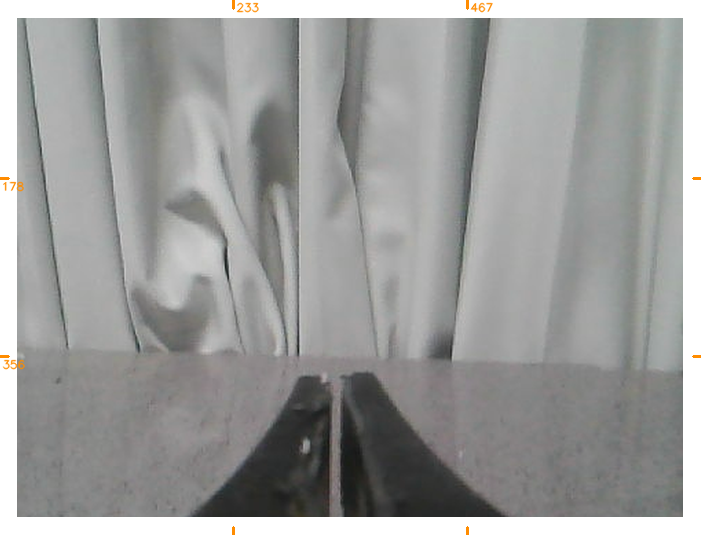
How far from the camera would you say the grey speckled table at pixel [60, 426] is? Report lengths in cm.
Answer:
50 centimeters
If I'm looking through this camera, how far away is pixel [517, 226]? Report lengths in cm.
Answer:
64 centimeters
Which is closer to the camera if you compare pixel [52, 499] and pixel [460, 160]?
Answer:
pixel [52, 499]
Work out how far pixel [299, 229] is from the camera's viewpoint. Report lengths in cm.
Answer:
65 centimeters
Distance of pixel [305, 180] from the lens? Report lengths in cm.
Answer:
63 centimeters
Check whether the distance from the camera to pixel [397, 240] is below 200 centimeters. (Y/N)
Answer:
Y
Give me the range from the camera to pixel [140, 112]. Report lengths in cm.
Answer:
66 centimeters
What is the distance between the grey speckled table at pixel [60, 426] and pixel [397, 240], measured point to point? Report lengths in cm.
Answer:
34 centimeters
